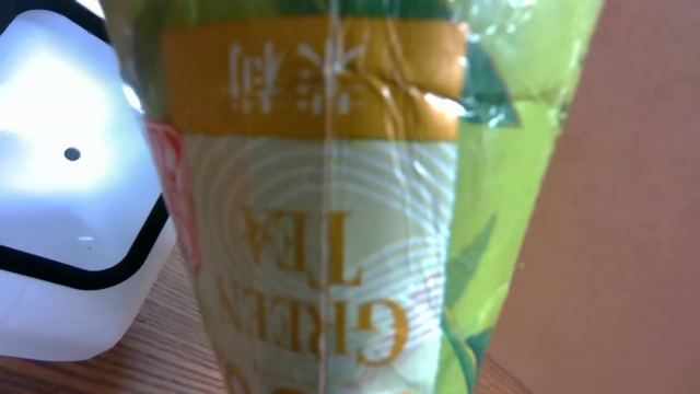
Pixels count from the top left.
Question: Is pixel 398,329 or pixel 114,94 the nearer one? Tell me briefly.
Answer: Pixel 398,329, it seems.

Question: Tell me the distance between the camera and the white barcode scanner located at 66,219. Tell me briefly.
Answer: Maybe 0.116 m.

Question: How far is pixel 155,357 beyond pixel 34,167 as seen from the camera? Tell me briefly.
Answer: 0.072 m more distance.

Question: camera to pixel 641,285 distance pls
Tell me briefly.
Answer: Looks like 0.273 m.

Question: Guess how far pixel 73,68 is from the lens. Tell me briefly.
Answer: Looks like 0.116 m.

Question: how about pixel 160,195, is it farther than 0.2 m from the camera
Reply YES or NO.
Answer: NO

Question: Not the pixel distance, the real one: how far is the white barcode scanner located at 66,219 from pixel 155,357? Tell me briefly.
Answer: Just about 0.102 m.

